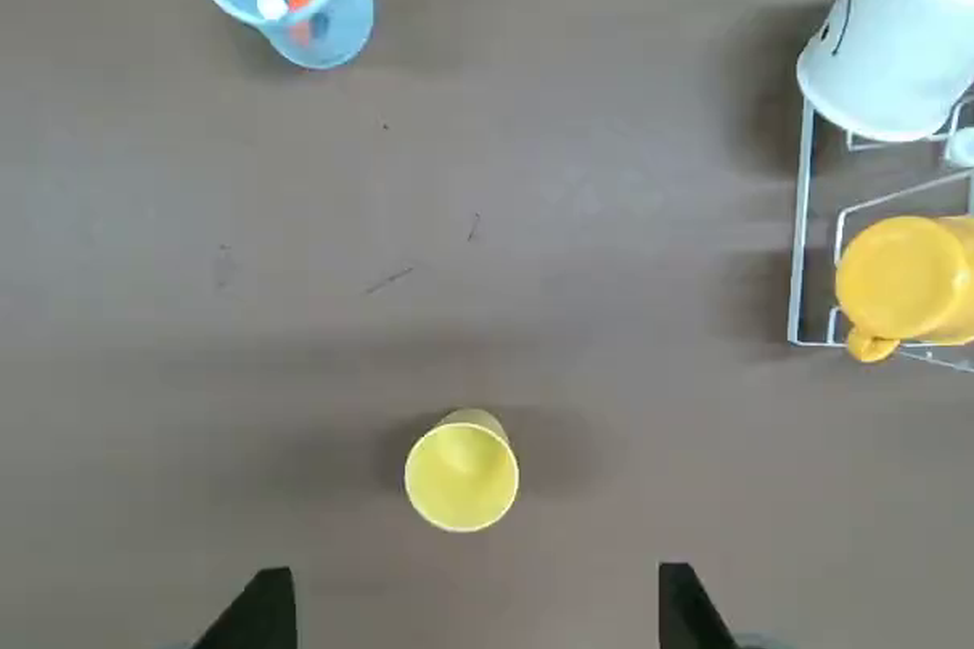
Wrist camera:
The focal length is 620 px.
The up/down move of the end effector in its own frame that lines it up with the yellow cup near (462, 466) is 61 mm down.
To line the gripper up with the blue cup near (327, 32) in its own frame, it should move 115 mm left and 230 mm up.
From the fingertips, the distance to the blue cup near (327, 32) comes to 375 mm.
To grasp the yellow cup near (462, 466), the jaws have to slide left.
